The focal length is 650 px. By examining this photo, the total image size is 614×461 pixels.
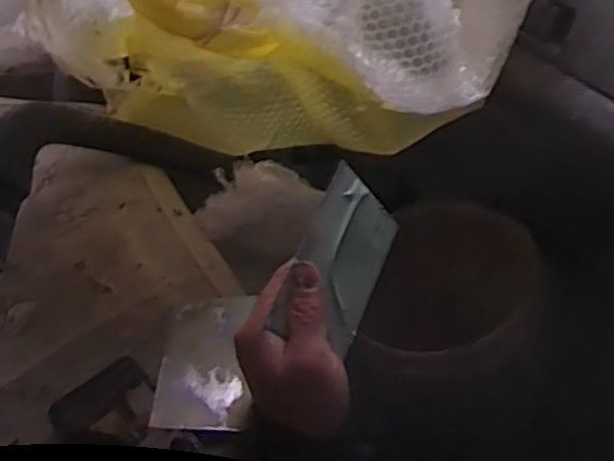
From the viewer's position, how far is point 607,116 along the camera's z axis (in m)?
0.556

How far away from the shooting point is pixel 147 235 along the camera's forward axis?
26.49 inches

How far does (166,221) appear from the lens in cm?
68.9

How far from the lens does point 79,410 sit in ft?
1.716

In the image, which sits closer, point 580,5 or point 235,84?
point 580,5

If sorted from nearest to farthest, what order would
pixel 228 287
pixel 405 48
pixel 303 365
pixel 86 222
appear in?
pixel 303 365 < pixel 405 48 < pixel 228 287 < pixel 86 222

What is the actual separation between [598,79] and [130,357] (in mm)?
465

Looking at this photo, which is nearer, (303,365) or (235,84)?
(303,365)

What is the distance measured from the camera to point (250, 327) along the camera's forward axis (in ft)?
1.476

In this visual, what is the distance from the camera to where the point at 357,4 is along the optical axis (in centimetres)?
56.2

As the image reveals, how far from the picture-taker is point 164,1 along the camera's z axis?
18.85 inches

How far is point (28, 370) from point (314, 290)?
29.2 cm

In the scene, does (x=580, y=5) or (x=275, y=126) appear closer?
(x=580, y=5)

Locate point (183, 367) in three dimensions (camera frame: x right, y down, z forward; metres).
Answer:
(-0.102, 0.113, 0.543)

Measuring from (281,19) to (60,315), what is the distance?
13.56 inches

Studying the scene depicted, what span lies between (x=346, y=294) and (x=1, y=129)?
387 mm

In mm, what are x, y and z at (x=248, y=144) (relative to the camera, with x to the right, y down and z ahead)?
(-66, -98, 747)

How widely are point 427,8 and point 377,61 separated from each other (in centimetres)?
6.1

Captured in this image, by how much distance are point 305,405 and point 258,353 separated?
0.047 m

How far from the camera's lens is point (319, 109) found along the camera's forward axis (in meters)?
0.718

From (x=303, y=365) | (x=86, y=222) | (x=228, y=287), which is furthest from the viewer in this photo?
(x=86, y=222)

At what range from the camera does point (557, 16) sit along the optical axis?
0.572 metres

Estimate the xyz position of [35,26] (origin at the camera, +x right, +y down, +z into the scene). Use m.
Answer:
(-0.258, -0.193, 0.629)
